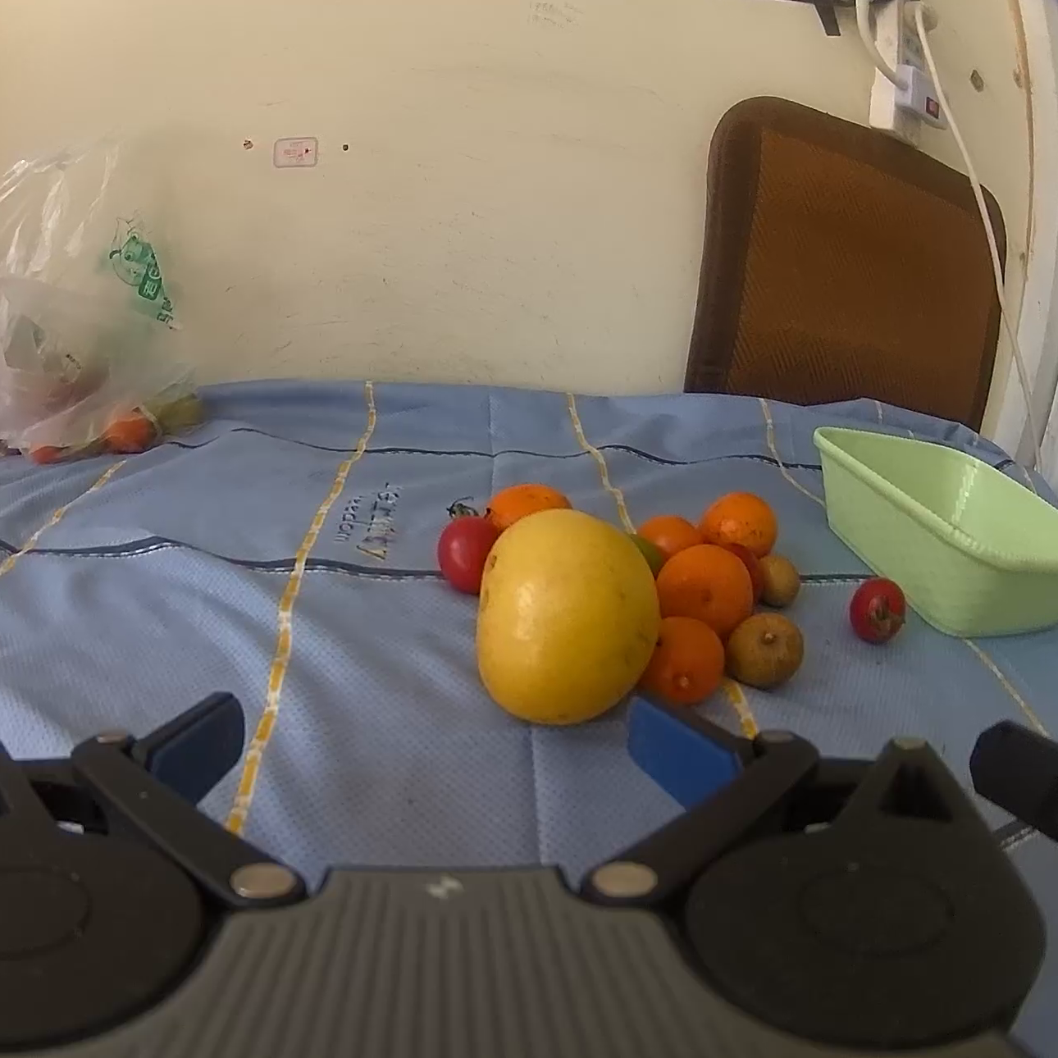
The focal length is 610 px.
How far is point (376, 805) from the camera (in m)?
0.154
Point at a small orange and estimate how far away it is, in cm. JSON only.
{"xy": [740, 515], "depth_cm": 25.2}
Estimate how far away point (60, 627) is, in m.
0.210
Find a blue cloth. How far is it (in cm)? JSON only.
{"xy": [52, 604], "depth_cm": 22.2}
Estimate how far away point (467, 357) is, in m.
0.467
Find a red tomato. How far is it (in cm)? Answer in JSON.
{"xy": [467, 541], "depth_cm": 23.4}
